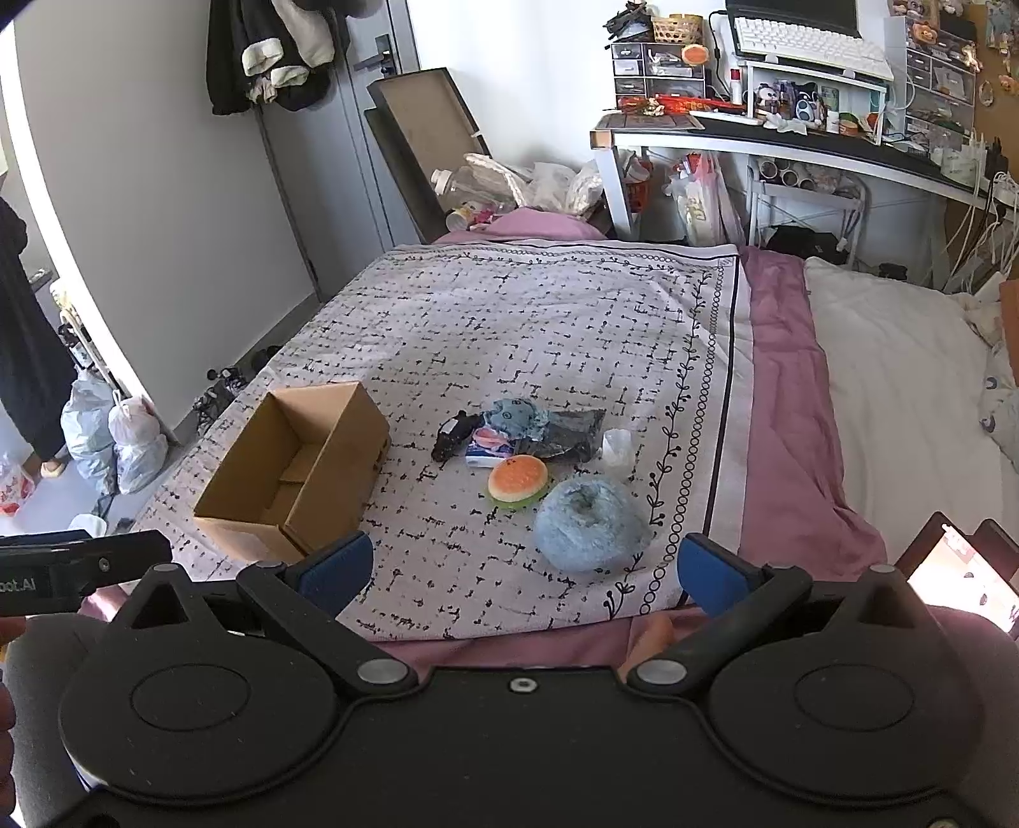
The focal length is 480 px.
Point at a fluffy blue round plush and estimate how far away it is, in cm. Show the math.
Position in the image: (589, 524)
Opposite edges: (536, 541), (634, 509)
Span in pixels = √((634 - 536)² + (541 - 509)²) = 103 px
Physical span ≈ 8.6 cm
Depth = focal length · physical span / span in pixels = 480 · 8.6 / 103 = 40.1 cm
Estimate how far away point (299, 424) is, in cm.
57.3
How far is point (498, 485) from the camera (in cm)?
45.2
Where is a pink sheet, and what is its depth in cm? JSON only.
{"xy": [797, 518], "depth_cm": 37.4}
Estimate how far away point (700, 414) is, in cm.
52.3
